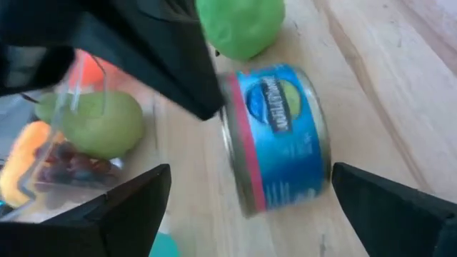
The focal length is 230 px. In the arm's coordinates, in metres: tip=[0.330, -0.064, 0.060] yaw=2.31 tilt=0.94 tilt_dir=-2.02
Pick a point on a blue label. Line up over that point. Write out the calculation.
Blue label: at (278, 135)
Where the gripper would land: (251, 171)
Gap right in the image ≈ 0.017 m
Gap up in the image ≈ 0.010 m
Image right, in the arm's axes = (cos(yaw), sin(yaw)) = (cos(2.31), sin(2.31)) = (-0.674, 0.739)
Image up, in the arm's axes = (-sin(yaw), cos(yaw)) = (-0.739, -0.674)
Move = gap right · image right + gap up · image up = 0.017 · (-0.674, 0.739) + 0.010 · (-0.739, -0.674) = (-0.019, 0.006) m
Goal = tip + move = (0.330, -0.064) + (-0.019, 0.006) = (0.311, -0.058) m
Distance to move = √((-0.019)² + 0.006²) = 0.01992 m
Lined up to begin with (within 0.02 m)? 0.01992 < 0.02, so yes
